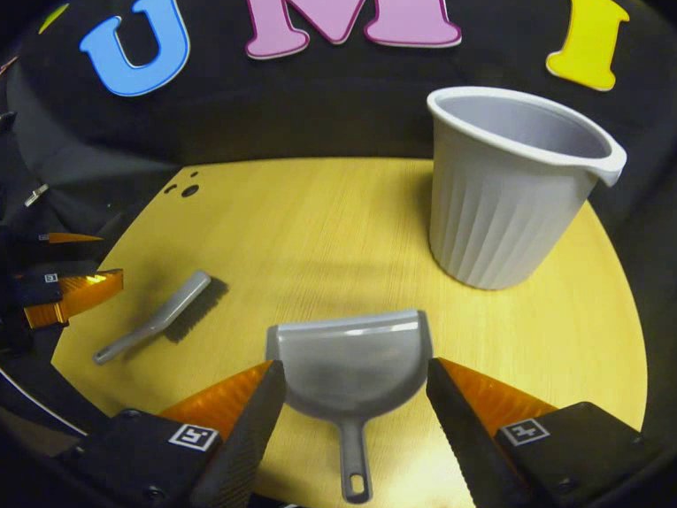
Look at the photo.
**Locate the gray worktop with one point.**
not found

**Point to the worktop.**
<311, 222>

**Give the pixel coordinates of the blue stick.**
blue stick not found

